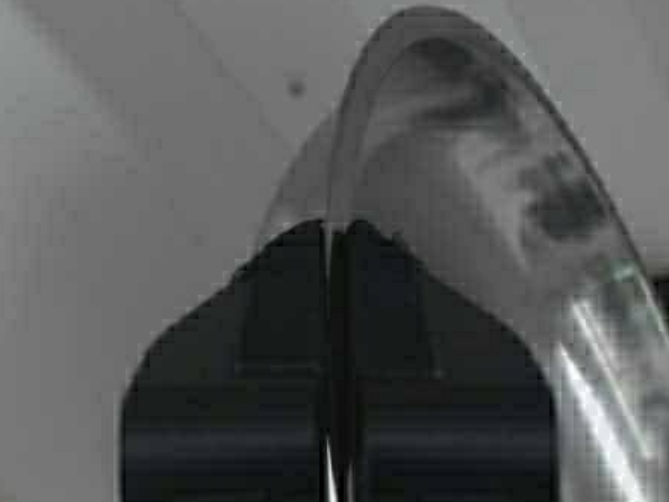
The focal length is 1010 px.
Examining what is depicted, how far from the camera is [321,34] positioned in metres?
0.483

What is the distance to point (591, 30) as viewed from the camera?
1.651 feet

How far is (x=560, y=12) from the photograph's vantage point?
49.4 centimetres

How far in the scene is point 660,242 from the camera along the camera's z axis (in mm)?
599

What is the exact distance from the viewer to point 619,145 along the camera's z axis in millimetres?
548

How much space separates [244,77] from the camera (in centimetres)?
49.3

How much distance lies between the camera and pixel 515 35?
1.629 ft

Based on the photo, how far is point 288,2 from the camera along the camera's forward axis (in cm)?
47.0

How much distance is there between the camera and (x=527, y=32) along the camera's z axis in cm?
49.6
